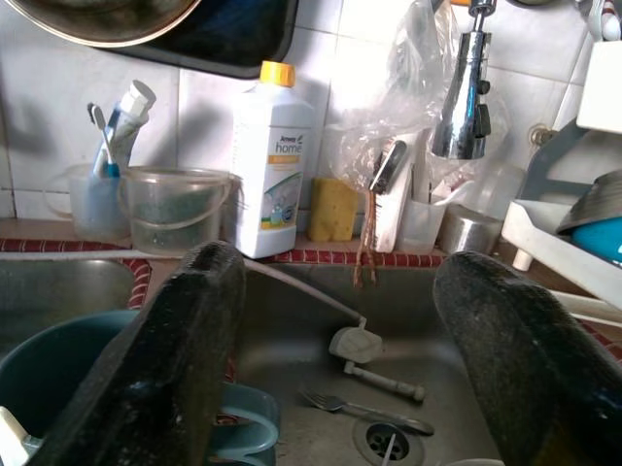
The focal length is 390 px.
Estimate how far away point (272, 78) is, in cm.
43.9
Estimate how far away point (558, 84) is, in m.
0.619
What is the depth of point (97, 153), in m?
0.428
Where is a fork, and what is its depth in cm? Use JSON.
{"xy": [331, 403], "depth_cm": 49.6}
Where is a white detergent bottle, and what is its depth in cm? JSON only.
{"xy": [273, 116], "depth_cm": 42.9}
